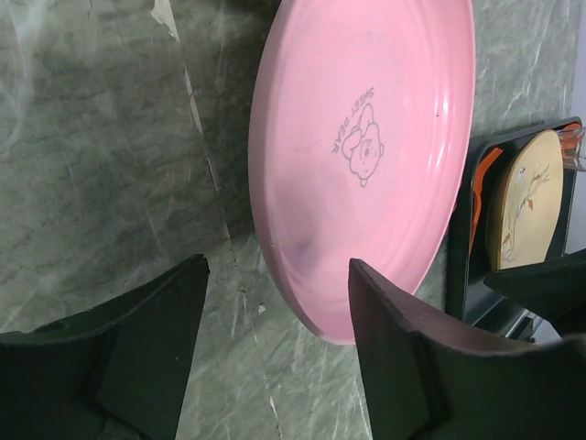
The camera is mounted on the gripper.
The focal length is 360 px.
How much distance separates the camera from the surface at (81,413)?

Estimated at 0.066 meters.

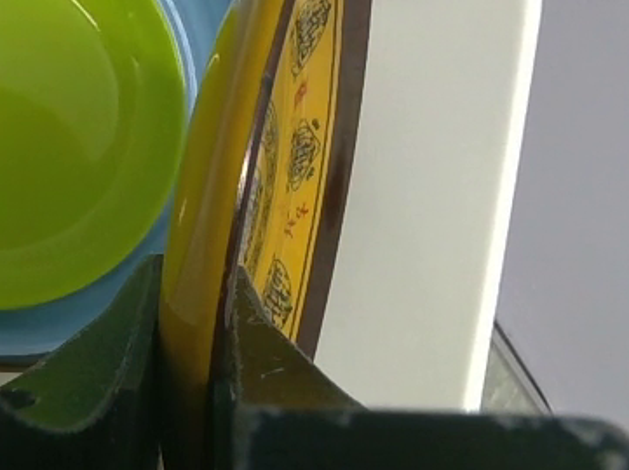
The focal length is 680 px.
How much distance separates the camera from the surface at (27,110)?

Estimated at 0.241 meters.

